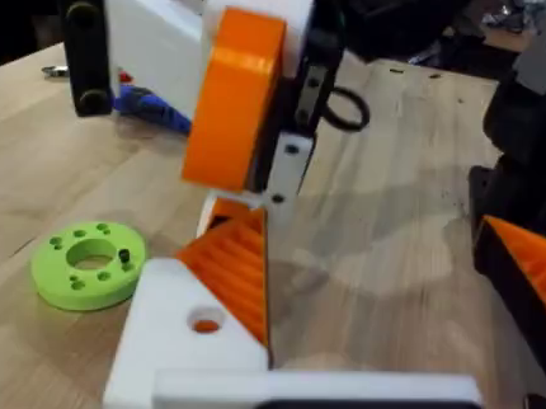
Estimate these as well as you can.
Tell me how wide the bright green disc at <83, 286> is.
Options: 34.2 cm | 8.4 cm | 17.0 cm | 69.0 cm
8.4 cm
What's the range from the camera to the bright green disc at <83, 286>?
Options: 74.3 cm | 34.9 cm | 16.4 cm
34.9 cm
